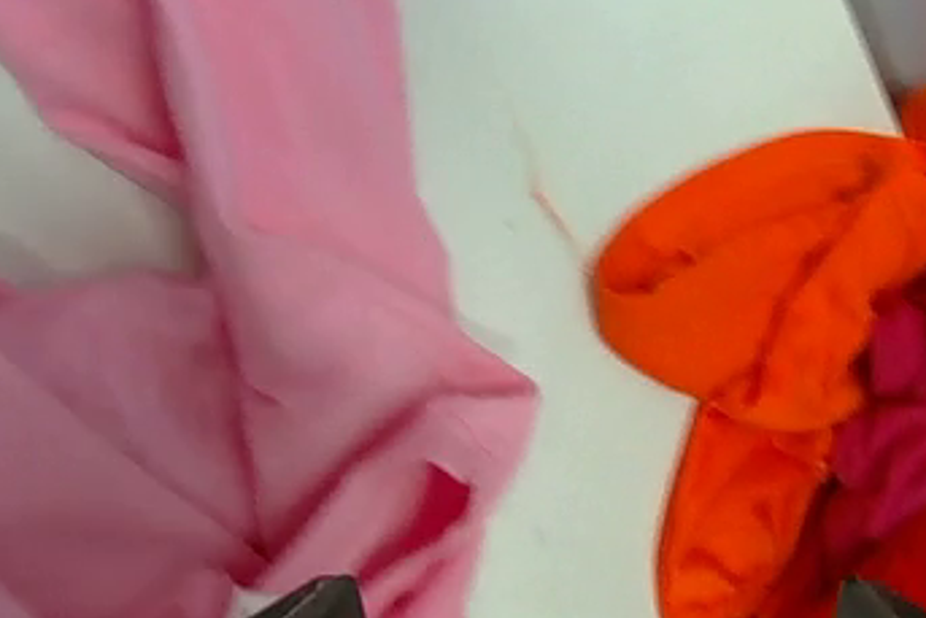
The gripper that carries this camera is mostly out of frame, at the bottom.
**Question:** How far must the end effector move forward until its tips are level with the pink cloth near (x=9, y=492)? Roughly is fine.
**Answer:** 3 in

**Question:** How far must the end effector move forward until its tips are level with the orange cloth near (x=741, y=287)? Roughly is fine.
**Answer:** 9 in

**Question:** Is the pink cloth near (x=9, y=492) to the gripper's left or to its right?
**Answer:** left

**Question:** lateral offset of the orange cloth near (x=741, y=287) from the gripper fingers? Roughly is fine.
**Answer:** 2 in right

